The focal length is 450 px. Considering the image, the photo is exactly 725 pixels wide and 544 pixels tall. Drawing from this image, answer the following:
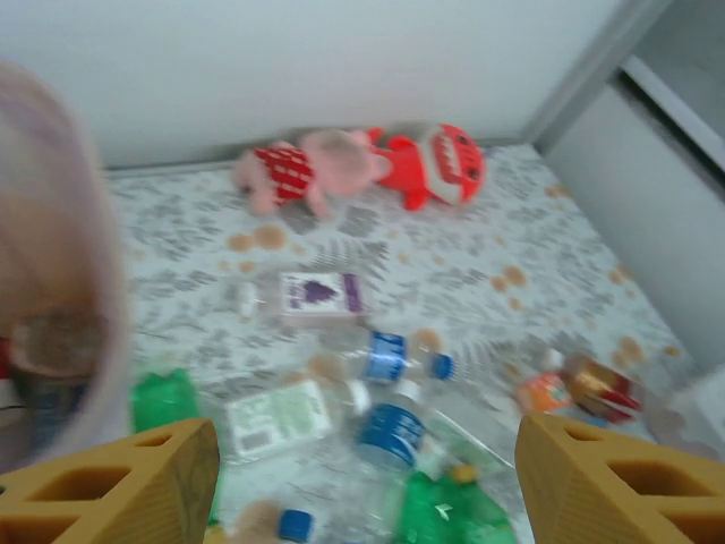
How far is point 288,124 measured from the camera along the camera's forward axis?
0.674 meters

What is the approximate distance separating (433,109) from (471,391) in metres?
0.493

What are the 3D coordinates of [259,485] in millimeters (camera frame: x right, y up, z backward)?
(-96, -210, -437)

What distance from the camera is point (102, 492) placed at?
0.238 ft

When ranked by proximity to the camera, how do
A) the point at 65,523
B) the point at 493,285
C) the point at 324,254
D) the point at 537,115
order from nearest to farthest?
the point at 65,523 < the point at 324,254 < the point at 493,285 < the point at 537,115

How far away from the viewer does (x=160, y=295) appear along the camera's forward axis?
1.667ft

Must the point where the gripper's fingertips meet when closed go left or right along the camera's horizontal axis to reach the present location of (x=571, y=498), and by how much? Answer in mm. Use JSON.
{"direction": "right", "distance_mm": 32}

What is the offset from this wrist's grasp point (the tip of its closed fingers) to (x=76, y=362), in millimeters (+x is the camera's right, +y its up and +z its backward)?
(-201, -29, -219)

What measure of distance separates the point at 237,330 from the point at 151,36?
338 millimetres

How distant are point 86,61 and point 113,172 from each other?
14.0 cm

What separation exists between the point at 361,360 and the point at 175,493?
16.83 inches

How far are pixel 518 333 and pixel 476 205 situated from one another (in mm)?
241

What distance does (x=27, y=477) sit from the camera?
0.221 feet

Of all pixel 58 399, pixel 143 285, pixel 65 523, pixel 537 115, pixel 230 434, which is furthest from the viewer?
pixel 537 115

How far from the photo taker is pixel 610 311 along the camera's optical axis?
0.738 meters

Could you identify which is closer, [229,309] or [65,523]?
[65,523]

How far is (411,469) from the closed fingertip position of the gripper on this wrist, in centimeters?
39.4

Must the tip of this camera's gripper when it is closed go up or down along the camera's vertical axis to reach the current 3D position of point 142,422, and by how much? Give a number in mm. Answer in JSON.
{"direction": "down", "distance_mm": 98}

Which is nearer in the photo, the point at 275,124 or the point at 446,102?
the point at 275,124

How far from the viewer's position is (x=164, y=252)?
0.539m

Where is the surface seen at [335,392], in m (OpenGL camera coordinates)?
(-0.024, -0.131, -0.485)

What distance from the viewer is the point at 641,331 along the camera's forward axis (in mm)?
737

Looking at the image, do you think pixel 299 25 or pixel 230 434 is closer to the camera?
pixel 230 434

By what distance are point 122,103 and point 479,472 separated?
0.612m

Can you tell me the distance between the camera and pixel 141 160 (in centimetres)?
61.8

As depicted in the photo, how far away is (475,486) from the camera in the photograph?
0.480 meters

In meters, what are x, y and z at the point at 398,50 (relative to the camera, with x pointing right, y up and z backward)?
(0.059, 0.321, -0.642)
